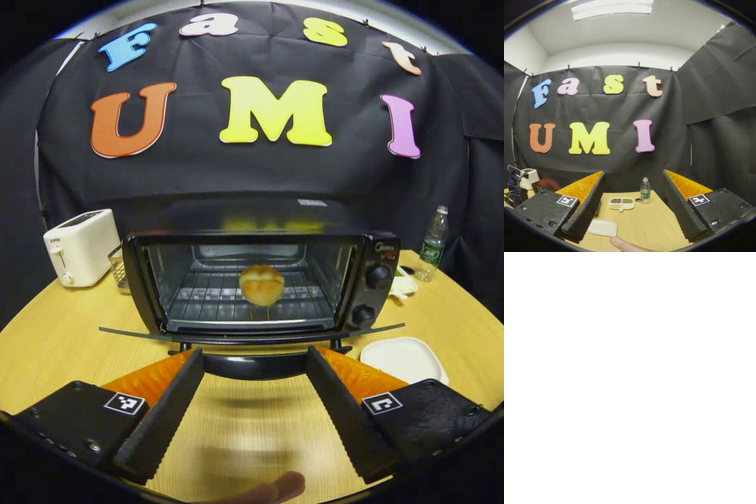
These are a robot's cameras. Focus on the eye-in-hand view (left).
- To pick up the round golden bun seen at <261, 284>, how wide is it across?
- 2.5 in
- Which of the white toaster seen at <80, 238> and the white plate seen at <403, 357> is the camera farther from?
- The white toaster
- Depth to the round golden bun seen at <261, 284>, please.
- 11.9 in
